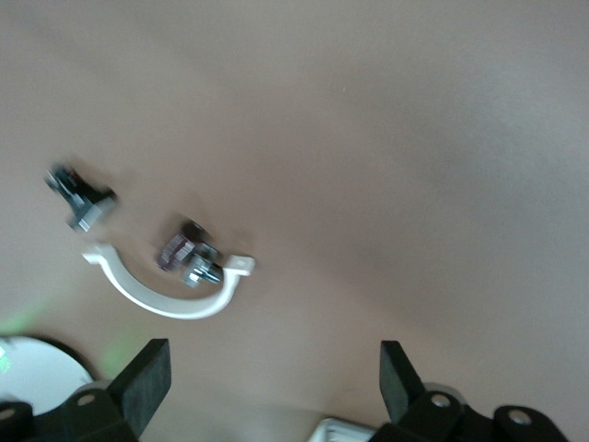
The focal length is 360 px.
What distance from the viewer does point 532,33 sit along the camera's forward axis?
0.854ft

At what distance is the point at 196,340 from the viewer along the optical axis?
19.83 inches

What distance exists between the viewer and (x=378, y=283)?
0.406 metres

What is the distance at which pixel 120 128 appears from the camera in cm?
34.2

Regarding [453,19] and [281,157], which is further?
[281,157]

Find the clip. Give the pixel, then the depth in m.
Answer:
[175,308], 0.452 m

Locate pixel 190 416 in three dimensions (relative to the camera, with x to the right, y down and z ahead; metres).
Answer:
(-0.187, 0.337, 0.623)

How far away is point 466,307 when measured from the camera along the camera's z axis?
0.409 meters

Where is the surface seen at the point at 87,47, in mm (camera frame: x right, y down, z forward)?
(-180, -153, 304)

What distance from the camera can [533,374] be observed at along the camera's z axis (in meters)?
0.456

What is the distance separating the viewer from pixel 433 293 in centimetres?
40.4

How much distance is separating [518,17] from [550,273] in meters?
0.254

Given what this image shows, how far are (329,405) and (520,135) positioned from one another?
1.499ft

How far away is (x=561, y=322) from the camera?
1.327 feet

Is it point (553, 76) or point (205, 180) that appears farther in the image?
point (205, 180)

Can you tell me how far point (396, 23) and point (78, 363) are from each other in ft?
2.056

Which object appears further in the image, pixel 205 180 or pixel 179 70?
pixel 205 180

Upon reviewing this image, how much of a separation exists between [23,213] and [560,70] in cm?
55.2
